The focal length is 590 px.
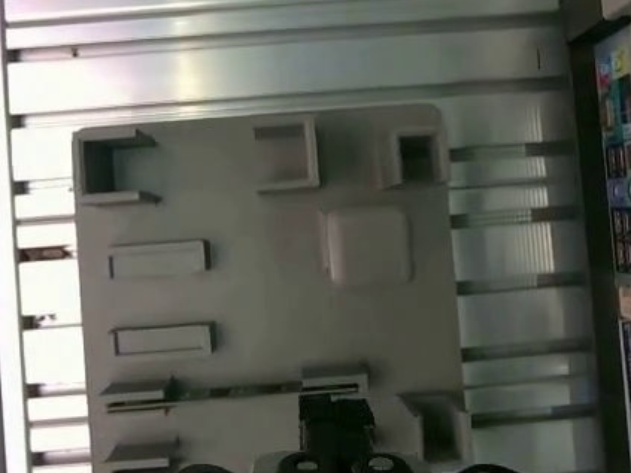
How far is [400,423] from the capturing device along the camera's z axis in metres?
0.337

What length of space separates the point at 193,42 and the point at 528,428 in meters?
0.306

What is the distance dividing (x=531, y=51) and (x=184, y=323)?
10.37 inches

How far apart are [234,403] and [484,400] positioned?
14.8cm

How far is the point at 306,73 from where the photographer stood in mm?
350

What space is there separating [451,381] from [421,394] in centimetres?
1.9

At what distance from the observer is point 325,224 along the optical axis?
34.3cm

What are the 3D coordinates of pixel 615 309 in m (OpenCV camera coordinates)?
(0.171, 0.041, 0.344)

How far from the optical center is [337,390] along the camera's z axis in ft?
1.072

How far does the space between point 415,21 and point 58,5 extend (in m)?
0.216

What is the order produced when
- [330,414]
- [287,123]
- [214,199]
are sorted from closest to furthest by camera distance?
[330,414] < [287,123] < [214,199]

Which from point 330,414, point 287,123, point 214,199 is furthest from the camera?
point 214,199

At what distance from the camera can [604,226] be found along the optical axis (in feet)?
1.124

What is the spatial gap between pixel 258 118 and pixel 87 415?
20.1cm

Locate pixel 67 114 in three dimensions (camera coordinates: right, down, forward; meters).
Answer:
(-0.148, -0.073, 0.344)

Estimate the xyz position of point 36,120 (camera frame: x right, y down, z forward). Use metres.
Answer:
(-0.168, -0.070, 0.345)

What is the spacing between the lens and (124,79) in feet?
1.130

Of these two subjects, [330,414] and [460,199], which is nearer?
[330,414]

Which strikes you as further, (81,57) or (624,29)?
(81,57)

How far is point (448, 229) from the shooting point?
351 millimetres

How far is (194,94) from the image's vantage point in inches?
13.66

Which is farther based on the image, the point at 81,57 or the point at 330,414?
the point at 81,57

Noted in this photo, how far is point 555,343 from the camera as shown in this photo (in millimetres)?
362
